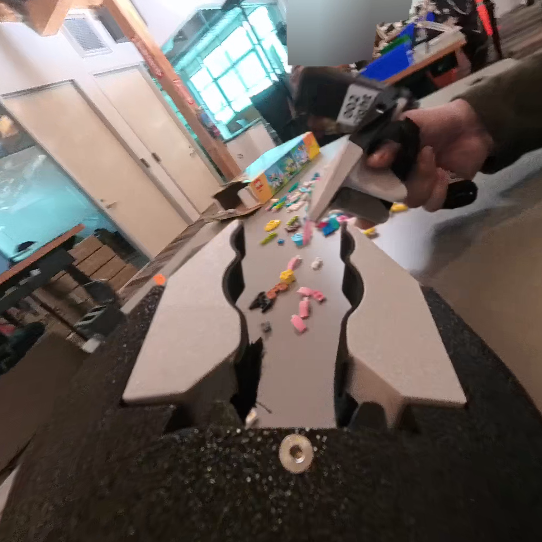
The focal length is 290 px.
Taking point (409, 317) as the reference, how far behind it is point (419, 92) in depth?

about 152.9cm

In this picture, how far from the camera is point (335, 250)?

about 33.4cm

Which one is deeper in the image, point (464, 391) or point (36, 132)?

point (36, 132)

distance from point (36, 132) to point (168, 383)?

about 469.2cm

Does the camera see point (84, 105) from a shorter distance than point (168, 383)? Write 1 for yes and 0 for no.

0

